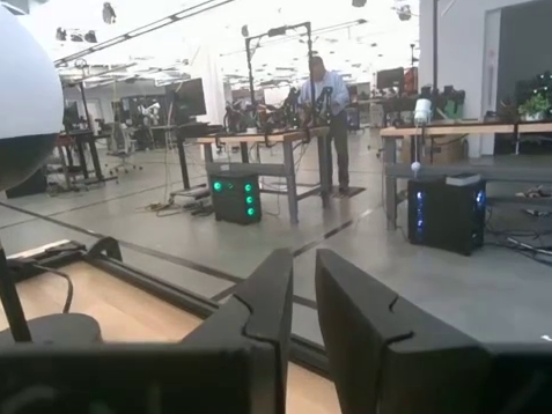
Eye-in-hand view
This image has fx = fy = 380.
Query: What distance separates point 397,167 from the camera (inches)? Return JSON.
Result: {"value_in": 119.6}
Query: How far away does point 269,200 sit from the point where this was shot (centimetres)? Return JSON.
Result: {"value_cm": 402.7}
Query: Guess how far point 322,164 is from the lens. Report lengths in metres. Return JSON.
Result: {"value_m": 3.946}
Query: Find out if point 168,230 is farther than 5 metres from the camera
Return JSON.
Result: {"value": false}
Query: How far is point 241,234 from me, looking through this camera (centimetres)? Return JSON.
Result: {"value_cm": 336.2}
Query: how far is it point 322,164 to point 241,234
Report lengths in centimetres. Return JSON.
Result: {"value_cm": 120.1}
